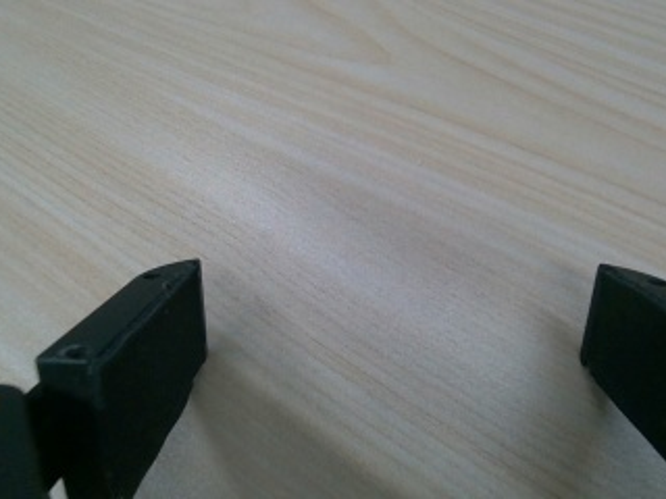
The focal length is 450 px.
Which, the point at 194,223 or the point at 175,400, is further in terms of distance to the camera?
the point at 194,223

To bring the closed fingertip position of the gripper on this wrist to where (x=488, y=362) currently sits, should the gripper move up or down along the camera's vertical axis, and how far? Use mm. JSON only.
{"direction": "down", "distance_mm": 19}

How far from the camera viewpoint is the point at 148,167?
0.427 feet

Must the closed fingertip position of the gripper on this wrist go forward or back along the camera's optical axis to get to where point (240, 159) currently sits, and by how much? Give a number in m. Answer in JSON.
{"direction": "forward", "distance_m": 0.018}

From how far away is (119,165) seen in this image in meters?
0.13

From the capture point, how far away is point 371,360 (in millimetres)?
102

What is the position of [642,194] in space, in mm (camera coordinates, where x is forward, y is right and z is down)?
(120, 84, -15)

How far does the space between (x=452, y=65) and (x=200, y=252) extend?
0.325 ft

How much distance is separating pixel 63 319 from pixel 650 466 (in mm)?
134

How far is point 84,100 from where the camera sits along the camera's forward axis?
5.64 inches

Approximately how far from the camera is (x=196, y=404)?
10.0 centimetres

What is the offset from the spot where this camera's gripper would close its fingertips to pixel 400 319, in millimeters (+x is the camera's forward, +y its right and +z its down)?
(-6, 3, 10)

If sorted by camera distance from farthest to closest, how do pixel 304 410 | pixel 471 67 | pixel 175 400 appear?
pixel 471 67
pixel 304 410
pixel 175 400

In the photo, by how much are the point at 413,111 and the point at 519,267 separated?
58 mm

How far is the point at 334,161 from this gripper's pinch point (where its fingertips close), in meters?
0.04

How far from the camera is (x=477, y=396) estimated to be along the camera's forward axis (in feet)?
0.32

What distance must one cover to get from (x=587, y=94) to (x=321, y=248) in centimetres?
9.8

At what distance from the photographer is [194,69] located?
148 millimetres

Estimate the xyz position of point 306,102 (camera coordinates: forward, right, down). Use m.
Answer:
(0.140, -0.008, -0.045)

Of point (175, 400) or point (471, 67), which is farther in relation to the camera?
point (471, 67)

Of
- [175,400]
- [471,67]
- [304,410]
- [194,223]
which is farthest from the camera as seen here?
[471,67]

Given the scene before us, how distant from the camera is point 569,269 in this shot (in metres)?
0.11

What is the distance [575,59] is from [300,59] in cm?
9.0

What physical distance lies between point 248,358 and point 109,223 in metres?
0.05

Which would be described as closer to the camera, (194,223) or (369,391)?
(369,391)

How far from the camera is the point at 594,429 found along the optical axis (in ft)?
0.31

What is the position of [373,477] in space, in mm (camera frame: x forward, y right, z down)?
(92, 8, 46)
